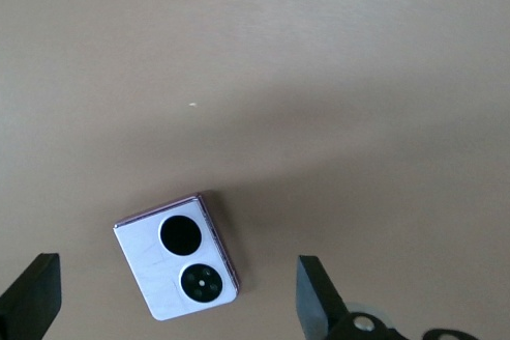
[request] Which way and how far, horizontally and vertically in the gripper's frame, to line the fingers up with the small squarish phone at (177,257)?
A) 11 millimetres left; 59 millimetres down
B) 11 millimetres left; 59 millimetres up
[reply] A
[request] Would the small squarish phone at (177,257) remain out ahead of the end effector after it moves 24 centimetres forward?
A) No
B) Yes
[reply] A
